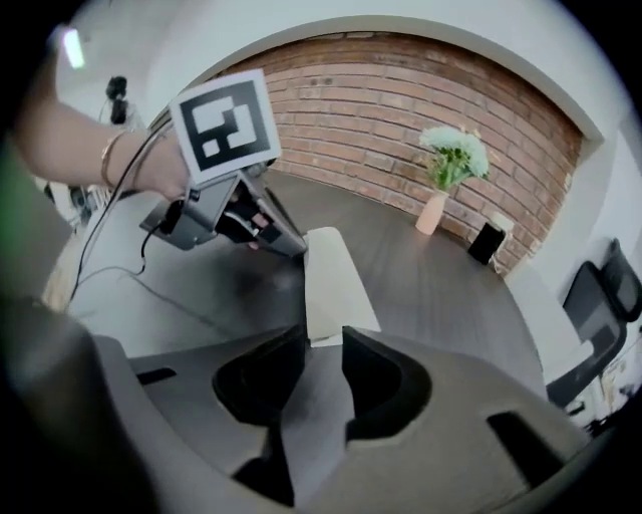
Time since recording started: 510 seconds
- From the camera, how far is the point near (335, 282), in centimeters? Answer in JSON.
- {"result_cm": 15.0}
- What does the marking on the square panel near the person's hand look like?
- It is a blocky black-and-white pattern, like a square code marker.
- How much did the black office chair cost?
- Can't tell from the photo
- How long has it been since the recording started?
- It has been 510 seconds since the recording started.
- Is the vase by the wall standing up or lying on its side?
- Standing up
